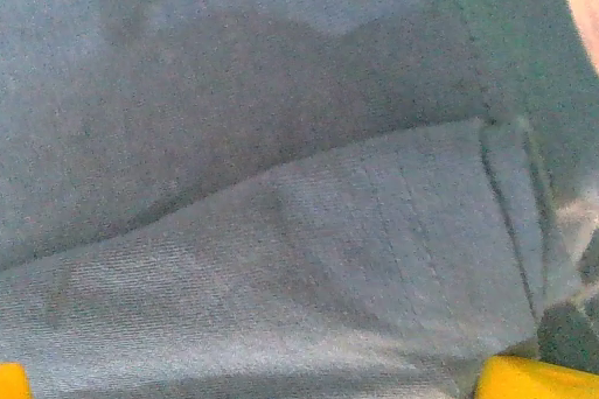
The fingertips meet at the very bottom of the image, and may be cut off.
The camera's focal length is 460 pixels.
the blue shirt at pixel (225, 105) horizontal offset from tool tip (mm):
6 to the left
the blue shirt at pixel (225, 105) distance along gripper axis (mm):
30
